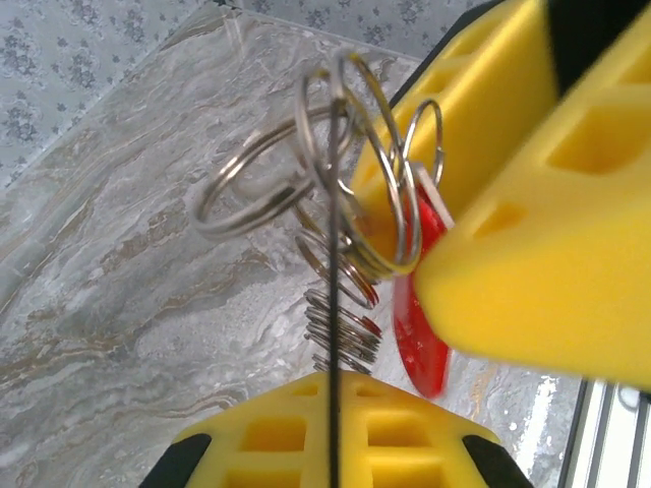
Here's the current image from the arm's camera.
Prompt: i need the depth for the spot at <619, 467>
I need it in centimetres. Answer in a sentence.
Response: Looking through the camera, the spot at <619, 467> is about 34.0 cm away.

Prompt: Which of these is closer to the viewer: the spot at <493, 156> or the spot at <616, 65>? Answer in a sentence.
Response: Weighing the spot at <493, 156> against the spot at <616, 65> for camera distance, the nearer is the spot at <616, 65>.

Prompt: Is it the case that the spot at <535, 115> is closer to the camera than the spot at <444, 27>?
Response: Yes.

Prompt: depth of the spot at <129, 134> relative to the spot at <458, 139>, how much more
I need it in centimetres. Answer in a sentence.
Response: The difference in camera distance, the spot at <129, 134> minus the spot at <458, 139>, is 47.4 cm.

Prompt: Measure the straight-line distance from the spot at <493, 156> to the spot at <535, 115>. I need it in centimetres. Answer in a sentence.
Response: Taking depth into account, the spot at <493, 156> and the spot at <535, 115> are 1.3 cm apart.

